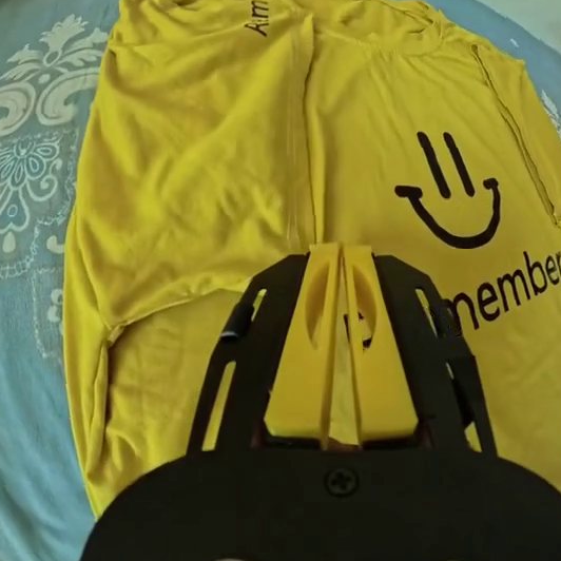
Operator: Report the depth value at the spot at (97,208).
Robot: 20.3 centimetres
Operator: Need depth of the spot at (411,213) from the camera.
Robot: 27.0 centimetres
Operator: Let me know the depth of the spot at (245,97).
Robot: 23.7 centimetres
Operator: How much farther from the viewer is the spot at (358,138) than the spot at (410,427)?
Robot: 21.1 centimetres
Operator: Estimate the distance that separates the spot at (530,166) and the spot at (97,208).
Robot: 54.8 centimetres
Operator: Distance of the spot at (147,448) from the lens?
Robot: 18.4 centimetres
